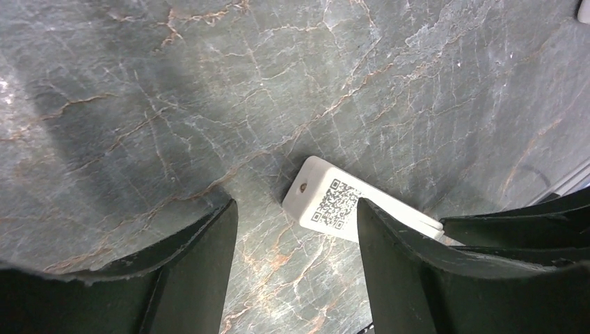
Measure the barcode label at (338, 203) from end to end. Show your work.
True span ≈ 2.5 cm
Edge pixels: (327, 225), (348, 185)
Span in the image = sqrt((348 - 327)^2 + (225 - 185)^2) = 45 px
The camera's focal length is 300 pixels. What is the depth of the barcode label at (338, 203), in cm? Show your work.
Depth = focal length * true span / span in the image = 300 * 2.5 / 45 = 16.7 cm
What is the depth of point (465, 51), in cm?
20.8
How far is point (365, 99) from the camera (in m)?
0.174
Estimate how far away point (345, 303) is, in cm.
24.5
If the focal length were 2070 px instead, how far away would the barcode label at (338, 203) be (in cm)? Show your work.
Depth = focal length * true span / span in the image = 2070 * 2.5 / 45 = 115.0 cm
